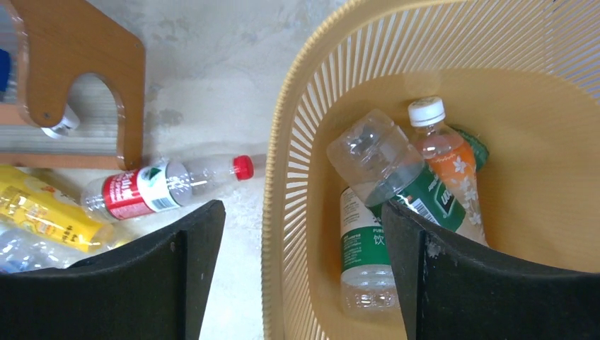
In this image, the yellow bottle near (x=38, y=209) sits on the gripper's left.
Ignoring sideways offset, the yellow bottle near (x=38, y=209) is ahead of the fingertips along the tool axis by 13.1cm.
